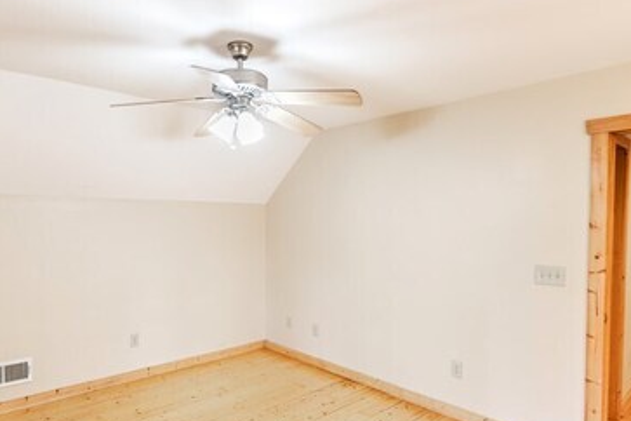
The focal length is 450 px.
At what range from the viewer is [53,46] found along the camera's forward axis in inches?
91.6

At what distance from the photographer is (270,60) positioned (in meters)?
2.61

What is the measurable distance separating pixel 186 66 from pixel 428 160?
2.02m

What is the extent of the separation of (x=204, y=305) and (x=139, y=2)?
3.40 meters

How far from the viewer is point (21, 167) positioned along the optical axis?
3228 mm

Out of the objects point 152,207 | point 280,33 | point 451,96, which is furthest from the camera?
point 152,207

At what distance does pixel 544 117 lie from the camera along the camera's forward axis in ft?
10.3

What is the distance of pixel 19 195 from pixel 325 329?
303 cm

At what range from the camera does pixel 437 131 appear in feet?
12.0

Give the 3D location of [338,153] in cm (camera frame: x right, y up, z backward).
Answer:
(19, 53, -440)

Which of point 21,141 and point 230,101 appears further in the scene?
point 21,141

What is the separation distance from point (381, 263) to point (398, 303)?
1.24 ft

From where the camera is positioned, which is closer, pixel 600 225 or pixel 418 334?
pixel 600 225

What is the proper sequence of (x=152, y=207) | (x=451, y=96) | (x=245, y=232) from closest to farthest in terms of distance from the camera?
1. (x=451, y=96)
2. (x=152, y=207)
3. (x=245, y=232)

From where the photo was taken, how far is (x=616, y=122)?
2.83 meters

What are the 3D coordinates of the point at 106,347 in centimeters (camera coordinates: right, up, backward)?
(-193, -126, -389)

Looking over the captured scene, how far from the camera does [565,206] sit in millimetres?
3031

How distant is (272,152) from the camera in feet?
14.8

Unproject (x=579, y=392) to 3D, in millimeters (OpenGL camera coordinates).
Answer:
(1639, -1154, -2943)

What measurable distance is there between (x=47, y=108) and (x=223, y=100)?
5.04 feet

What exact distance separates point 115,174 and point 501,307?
3241 millimetres

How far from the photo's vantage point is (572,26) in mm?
2320

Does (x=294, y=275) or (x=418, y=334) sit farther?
(x=294, y=275)
